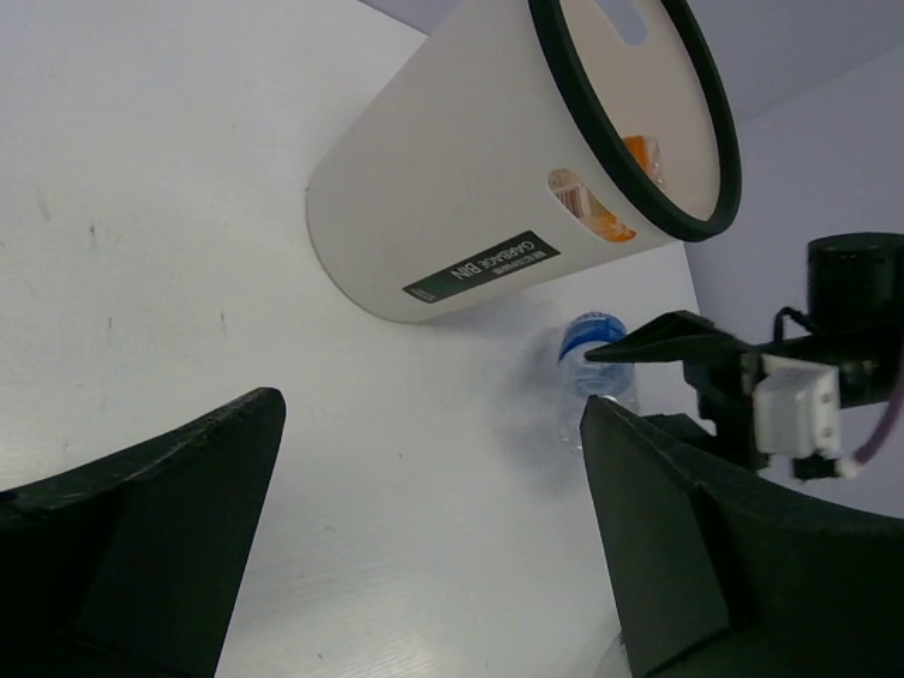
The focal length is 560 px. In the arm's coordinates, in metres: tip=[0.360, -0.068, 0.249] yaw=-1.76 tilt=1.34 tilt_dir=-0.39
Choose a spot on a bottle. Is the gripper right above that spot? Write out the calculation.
Bottle: at (582, 377)
Spot straight below the gripper: (172, 487)
Gap right in the picture: about 0.273 m
Gap up in the picture: about 0.105 m
Picture right, in the arm's axes = (cos(yaw), sin(yaw)) = (cos(-1.76), sin(-1.76)) = (-0.188, -0.982)
Picture up, in the arm's axes = (-sin(yaw), cos(yaw)) = (0.982, -0.188)
Move = gap right * picture right + gap up * picture up = 0.273 * (-0.188, -0.982) + 0.105 * (0.982, -0.188) = (0.052, -0.288) m
Target = tip + move = (0.360, -0.068) + (0.052, -0.288) = (0.412, -0.356) m
Distance to move = sqrt(0.052^2 + (-0.288)^2) = 0.293 m
Lined up (within 0.02 m)? 0.293 >= 0.02, so no
